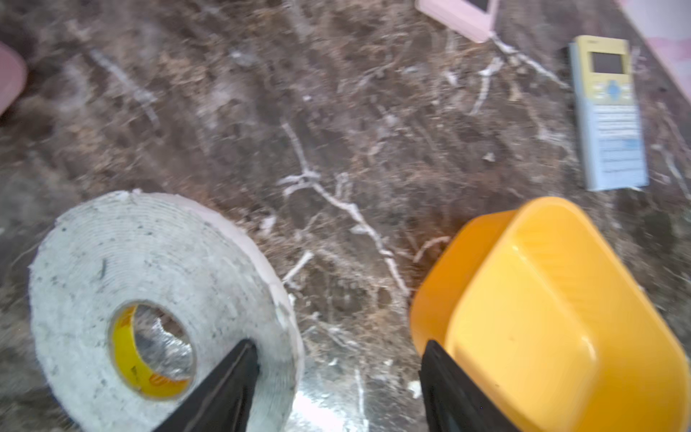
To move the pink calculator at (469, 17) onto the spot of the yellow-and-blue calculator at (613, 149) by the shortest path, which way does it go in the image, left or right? right
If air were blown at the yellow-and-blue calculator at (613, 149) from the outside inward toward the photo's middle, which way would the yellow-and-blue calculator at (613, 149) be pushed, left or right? left
